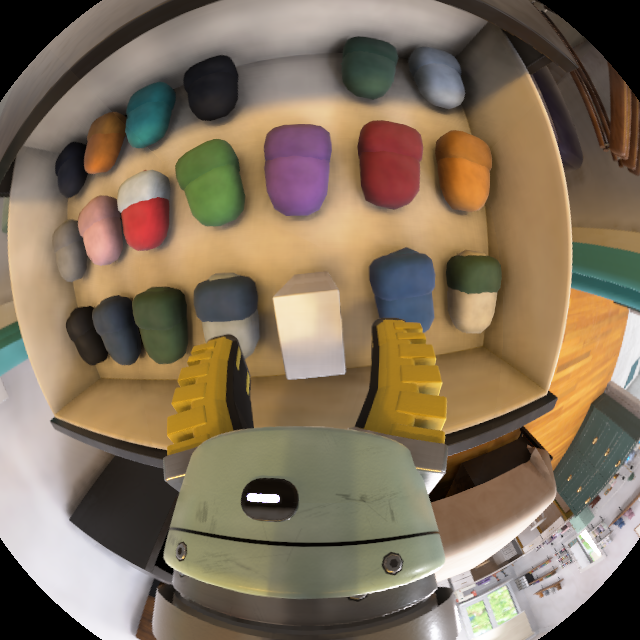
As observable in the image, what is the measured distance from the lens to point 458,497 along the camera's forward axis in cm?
78.5

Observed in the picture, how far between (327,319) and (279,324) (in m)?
0.026

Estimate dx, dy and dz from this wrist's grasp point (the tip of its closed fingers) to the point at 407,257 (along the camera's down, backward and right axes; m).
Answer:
(-0.075, -0.072, 0.083)

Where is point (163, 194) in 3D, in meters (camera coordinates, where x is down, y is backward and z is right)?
(-0.131, -0.181, -0.164)

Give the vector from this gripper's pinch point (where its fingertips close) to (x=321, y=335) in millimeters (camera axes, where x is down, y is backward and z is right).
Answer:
(-13, -9, 8)

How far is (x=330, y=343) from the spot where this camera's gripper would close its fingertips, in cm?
1.9

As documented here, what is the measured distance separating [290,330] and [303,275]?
0.328 feet

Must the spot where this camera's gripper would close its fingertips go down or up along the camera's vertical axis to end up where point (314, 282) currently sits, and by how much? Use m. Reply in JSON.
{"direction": "up", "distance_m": 0.046}

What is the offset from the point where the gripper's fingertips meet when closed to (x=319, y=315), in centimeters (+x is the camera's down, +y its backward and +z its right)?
(-2.3, -0.6, 0.7)

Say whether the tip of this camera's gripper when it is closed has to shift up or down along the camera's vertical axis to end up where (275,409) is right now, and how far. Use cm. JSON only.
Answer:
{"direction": "down", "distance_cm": 6.2}

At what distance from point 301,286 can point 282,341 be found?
3.7 centimetres

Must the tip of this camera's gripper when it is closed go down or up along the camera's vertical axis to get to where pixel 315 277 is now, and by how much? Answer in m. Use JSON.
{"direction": "up", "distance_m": 0.055}

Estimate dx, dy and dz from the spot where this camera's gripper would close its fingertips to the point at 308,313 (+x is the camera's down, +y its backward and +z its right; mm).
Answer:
(-24, -6, 1)

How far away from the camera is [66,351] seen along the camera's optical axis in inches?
8.01

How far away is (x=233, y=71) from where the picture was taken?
0.134 metres

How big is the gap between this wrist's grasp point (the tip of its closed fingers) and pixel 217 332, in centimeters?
12.3

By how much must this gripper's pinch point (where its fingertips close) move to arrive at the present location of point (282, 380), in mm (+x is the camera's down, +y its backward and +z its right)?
(47, -138, -35)

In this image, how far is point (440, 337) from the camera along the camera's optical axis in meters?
0.257

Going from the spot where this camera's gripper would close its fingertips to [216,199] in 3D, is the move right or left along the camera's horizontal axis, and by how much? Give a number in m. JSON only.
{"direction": "left", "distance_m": 0.082}

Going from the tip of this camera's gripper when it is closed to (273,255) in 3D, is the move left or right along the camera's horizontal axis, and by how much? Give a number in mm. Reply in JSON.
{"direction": "left", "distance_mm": 40}
